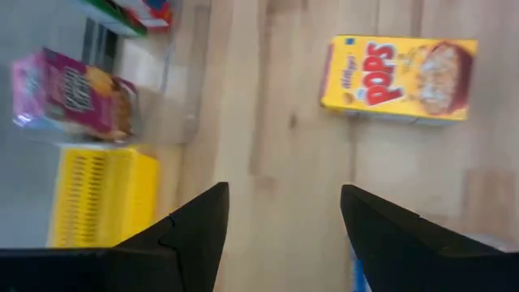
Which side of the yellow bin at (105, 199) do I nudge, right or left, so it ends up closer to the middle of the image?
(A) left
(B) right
(A) left
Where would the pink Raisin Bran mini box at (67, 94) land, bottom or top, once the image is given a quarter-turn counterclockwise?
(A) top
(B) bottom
(B) bottom
